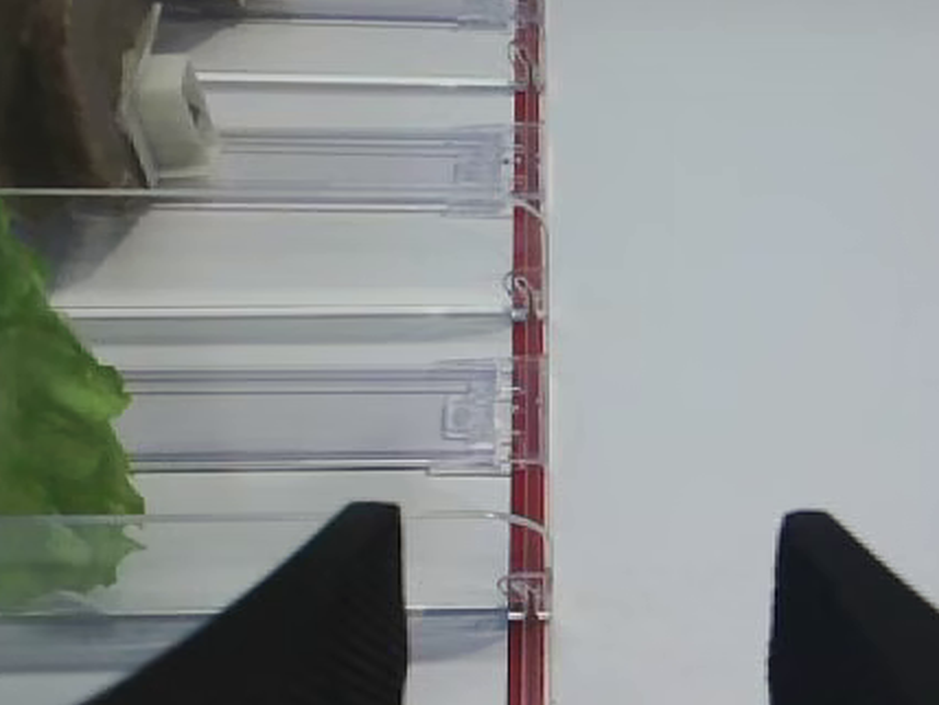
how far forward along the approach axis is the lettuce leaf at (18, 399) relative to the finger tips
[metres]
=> 0.126 metres
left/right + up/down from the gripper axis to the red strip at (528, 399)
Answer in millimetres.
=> left by 22 millimetres / down by 74 millimetres
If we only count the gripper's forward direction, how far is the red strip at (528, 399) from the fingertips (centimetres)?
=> 20.5 centimetres
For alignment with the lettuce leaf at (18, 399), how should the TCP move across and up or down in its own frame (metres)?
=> left by 0.136 metres / down by 0.038 metres
